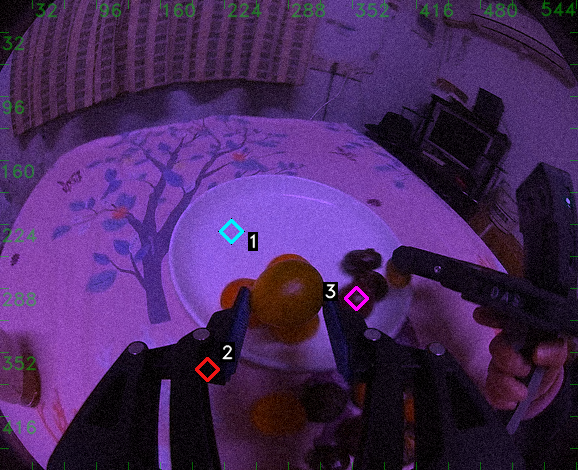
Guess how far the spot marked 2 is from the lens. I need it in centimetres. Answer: 6.3cm
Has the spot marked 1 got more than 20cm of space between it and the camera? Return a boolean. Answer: true
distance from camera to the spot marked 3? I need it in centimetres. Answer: 17.5cm
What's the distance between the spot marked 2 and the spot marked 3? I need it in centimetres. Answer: 14.2cm
